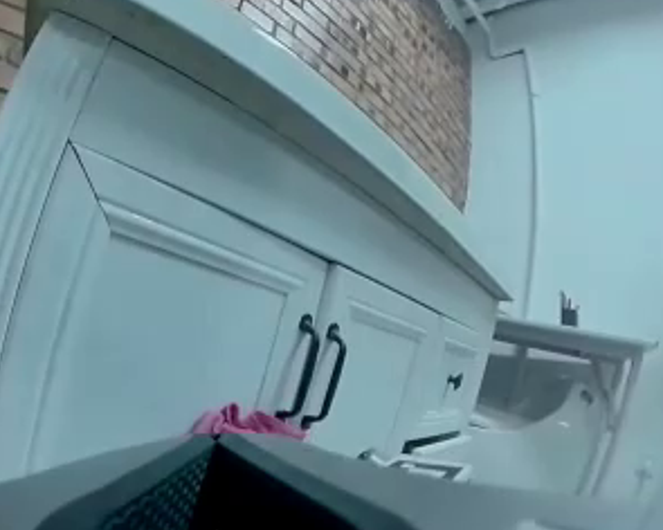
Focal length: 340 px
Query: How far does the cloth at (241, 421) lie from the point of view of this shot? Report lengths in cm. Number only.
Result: 29.3
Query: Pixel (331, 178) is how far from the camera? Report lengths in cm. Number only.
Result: 37.2
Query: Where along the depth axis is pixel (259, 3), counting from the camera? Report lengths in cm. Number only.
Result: 82.7
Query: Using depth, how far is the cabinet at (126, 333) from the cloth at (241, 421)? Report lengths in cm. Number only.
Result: 14.0
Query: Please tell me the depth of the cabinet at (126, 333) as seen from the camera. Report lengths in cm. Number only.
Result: 21.7
